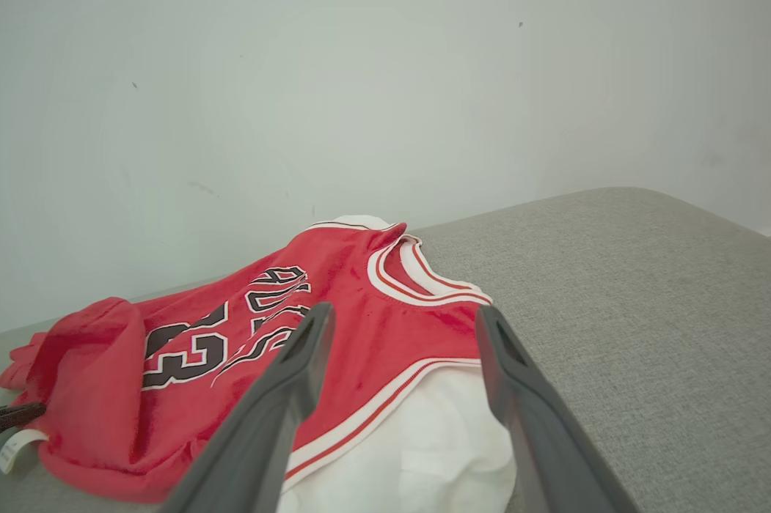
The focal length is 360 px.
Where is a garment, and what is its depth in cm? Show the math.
Location: (141, 371)
Endpoints: (39, 451), (481, 292)
Apparent span = √((481 − 39)² + (451 − 292)²) = 470 px
Actual span ≈ 29.8 cm
Depth = focal length × actual span / apparent span = 360 × 29.8 / 470 = 22.8 cm
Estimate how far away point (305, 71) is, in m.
0.496
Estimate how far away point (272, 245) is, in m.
0.618
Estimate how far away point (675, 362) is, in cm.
19.6
